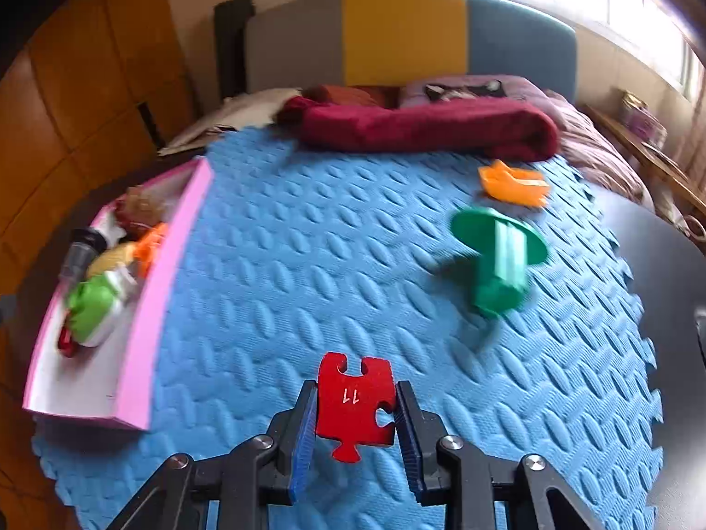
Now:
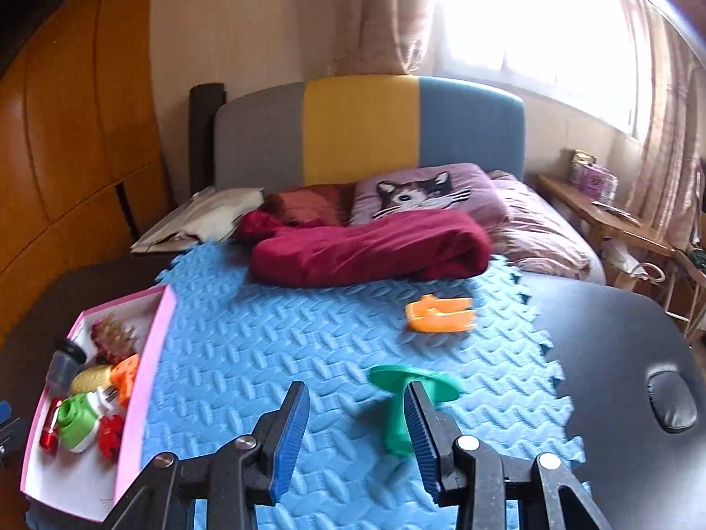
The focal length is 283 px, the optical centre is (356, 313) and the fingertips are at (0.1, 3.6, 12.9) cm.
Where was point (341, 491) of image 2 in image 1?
[420, 356]
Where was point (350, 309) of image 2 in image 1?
[414, 172]
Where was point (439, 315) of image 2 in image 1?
[513, 181]
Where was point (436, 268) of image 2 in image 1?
[503, 147]
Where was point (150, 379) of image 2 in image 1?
[180, 246]
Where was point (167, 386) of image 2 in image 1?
[200, 250]
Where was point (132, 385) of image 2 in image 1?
[159, 252]
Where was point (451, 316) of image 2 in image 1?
[524, 186]
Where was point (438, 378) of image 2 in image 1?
[529, 229]
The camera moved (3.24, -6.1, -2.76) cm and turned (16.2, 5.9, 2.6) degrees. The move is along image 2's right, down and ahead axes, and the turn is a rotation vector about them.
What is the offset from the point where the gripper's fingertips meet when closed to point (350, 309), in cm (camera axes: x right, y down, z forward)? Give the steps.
In image 1: (414, 172)
Lens distortion: too large to triangulate
Estimated depth: about 31.3 cm
Right of the camera = (x - centre x) * depth / focal length = (350 - 356) * 31.3 / 283 = -0.7 cm
Down from the camera = (y - centre y) * depth / focal length = (309 - 313) * 31.3 / 283 = -0.4 cm
Offset = (right, down, depth) - fingertips = (-0.7, -0.4, 31.3) - (0.1, 3.6, 12.9) = (-0.8, -4.0, 18.4) cm
Would closing now pinch that exact spot? no
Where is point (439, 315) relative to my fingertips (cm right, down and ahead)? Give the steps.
In image 1: (513, 181)
Lens distortion: too large to triangulate
Estimated depth: about 26.5 cm
Right of the camera: about 8.1 cm
Down from the camera: about 0.2 cm
Offset = (right, down, depth) - fingertips = (8.1, 0.2, 26.5) - (0.1, 3.6, 12.9) = (8.0, -3.4, 13.6) cm
Would closing now pinch that exact spot? no
